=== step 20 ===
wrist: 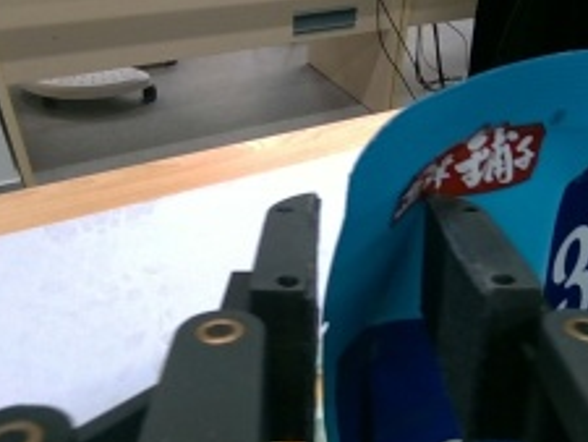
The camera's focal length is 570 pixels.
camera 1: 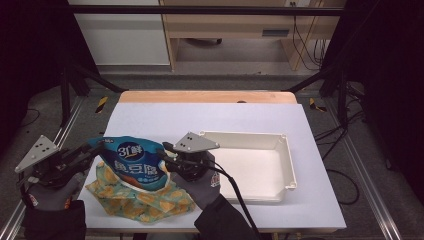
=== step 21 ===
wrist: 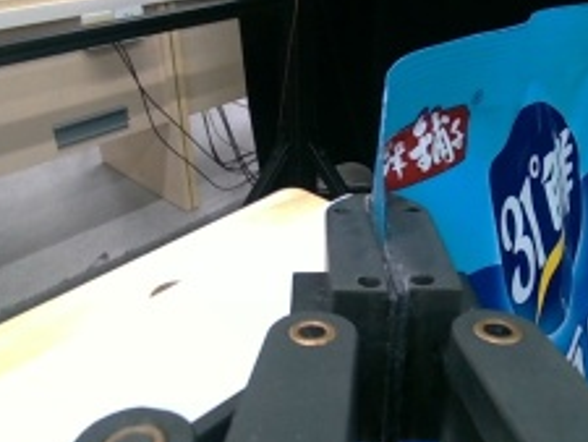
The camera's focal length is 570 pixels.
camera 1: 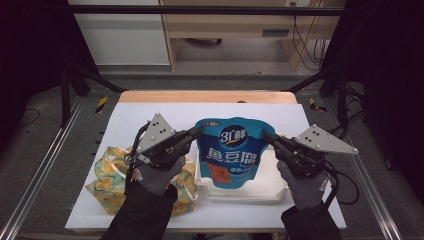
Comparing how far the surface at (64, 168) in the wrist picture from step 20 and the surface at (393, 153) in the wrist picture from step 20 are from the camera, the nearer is the surface at (393, 153) in the wrist picture from step 20.
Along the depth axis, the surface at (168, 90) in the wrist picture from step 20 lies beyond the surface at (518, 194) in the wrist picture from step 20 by one hundred ninety-eight centimetres.
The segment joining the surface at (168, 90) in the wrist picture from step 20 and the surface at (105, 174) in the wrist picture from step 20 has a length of one hundred sixty-one centimetres.
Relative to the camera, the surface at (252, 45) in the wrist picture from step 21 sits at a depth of one hundred forty-seven centimetres.
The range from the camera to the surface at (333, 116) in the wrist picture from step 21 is one hundred sixty-five centimetres.
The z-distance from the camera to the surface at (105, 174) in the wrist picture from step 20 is fifty-six centimetres.
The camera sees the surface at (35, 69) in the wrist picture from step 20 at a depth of one hundred thirty-eight centimetres.
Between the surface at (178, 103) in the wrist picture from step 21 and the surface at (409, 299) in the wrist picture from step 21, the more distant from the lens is the surface at (178, 103) in the wrist picture from step 21.
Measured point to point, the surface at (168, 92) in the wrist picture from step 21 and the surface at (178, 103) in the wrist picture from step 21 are five centimetres apart.
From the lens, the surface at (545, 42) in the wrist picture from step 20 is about one hundred fifty-eight centimetres away.
